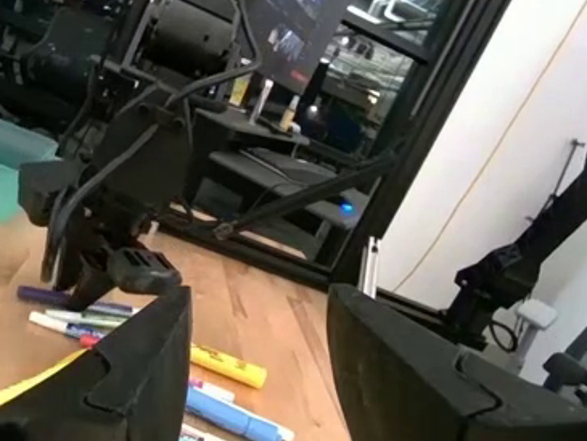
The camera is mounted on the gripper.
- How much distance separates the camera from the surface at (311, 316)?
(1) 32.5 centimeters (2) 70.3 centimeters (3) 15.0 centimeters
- (2) 70.3 centimeters
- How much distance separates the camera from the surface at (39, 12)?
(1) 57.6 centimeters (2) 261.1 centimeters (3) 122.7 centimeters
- (2) 261.1 centimeters
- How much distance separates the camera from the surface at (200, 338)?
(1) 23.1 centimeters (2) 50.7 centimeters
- (2) 50.7 centimeters
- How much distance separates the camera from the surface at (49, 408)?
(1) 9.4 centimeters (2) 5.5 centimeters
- (2) 5.5 centimeters
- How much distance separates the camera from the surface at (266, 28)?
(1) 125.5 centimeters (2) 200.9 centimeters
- (1) 125.5 centimeters
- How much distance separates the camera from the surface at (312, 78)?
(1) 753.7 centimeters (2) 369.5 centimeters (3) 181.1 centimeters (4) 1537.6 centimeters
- (3) 181.1 centimeters
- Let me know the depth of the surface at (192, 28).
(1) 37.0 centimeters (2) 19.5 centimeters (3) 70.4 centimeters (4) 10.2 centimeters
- (1) 37.0 centimeters
